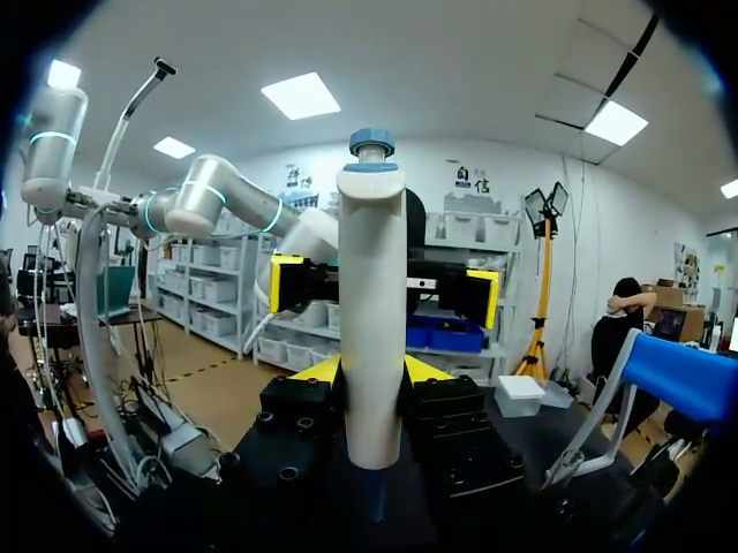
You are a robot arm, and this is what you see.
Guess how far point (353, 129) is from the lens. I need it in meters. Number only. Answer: 2.41
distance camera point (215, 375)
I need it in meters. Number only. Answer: 1.72
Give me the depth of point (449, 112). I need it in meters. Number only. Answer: 1.89
